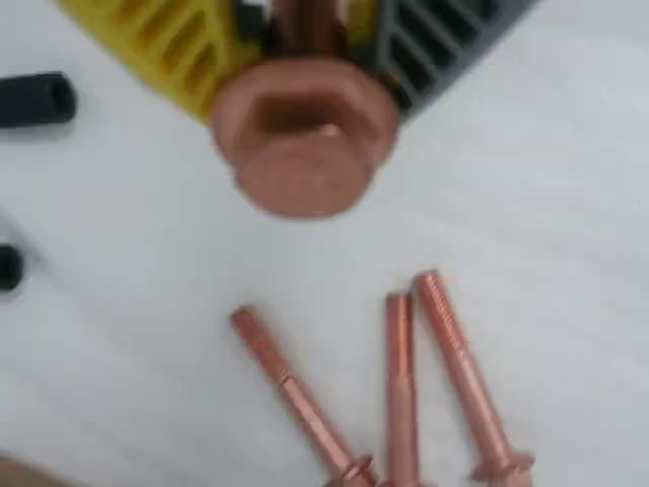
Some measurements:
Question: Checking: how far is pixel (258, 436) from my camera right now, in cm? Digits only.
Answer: 27.5

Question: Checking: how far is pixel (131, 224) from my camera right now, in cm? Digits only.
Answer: 28.8

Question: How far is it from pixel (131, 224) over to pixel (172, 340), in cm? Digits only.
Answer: 7.6

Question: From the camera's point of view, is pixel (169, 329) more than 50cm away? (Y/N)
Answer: N.

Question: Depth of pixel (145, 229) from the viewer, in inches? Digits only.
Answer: 11.3

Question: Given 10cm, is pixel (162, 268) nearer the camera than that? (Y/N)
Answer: N.

